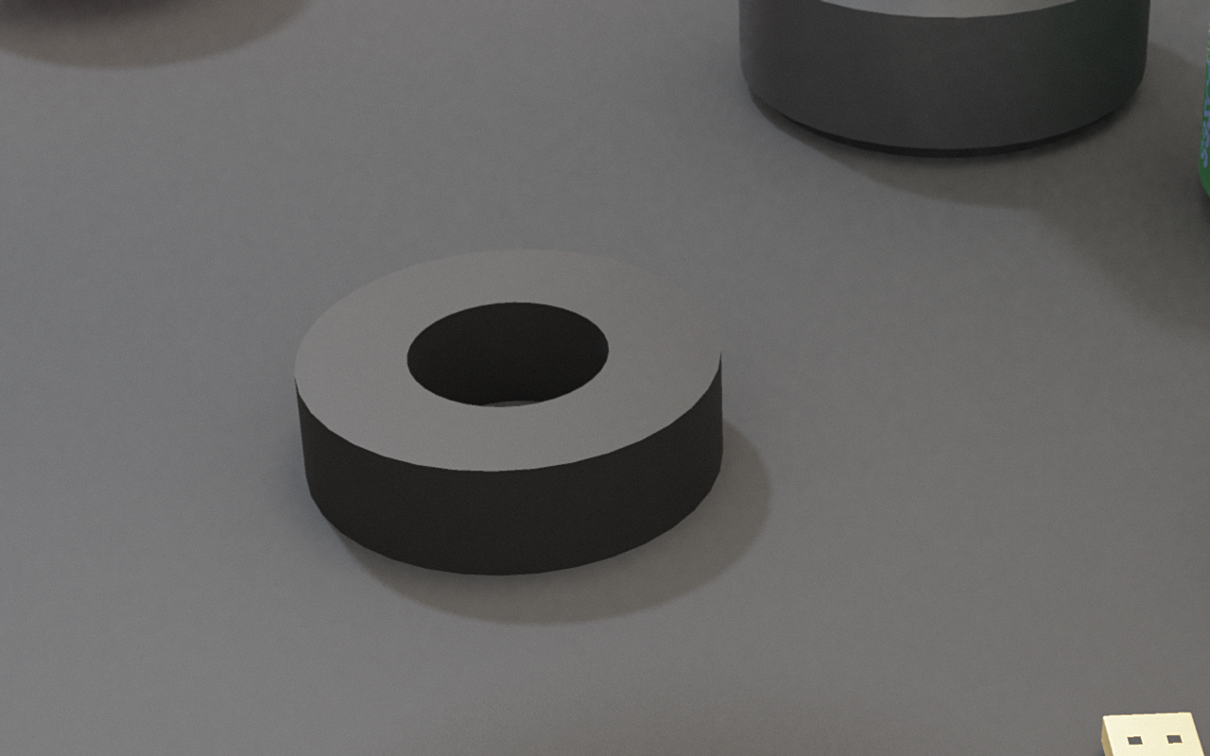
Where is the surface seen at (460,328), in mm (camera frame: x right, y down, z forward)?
(-23, -8, 460)

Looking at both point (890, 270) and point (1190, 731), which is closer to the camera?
point (1190, 731)

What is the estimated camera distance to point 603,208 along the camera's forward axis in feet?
1.728

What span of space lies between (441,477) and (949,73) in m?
0.154

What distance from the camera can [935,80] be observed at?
20.71 inches

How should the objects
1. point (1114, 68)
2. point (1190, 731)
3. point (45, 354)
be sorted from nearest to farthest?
point (1190, 731)
point (45, 354)
point (1114, 68)

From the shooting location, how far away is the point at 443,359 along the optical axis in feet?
1.511

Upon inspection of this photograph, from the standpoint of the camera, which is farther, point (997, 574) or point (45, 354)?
point (45, 354)

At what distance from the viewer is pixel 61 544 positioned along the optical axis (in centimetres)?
44.0

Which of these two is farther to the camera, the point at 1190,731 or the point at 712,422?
the point at 712,422

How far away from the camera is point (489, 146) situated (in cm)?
55.0

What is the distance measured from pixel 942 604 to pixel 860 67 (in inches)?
5.69

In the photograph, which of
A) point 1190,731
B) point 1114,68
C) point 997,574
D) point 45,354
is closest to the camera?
point 1190,731

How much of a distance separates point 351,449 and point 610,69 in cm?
17.2

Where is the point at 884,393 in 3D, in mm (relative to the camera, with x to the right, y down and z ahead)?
(46, 3, 468)

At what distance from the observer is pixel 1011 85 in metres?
0.527

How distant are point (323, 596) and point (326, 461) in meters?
0.022

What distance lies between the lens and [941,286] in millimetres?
497

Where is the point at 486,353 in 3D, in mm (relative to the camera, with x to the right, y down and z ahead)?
(-19, -4, 465)

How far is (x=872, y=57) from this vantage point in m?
0.527

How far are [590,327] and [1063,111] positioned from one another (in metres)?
0.127

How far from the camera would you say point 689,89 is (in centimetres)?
56.8
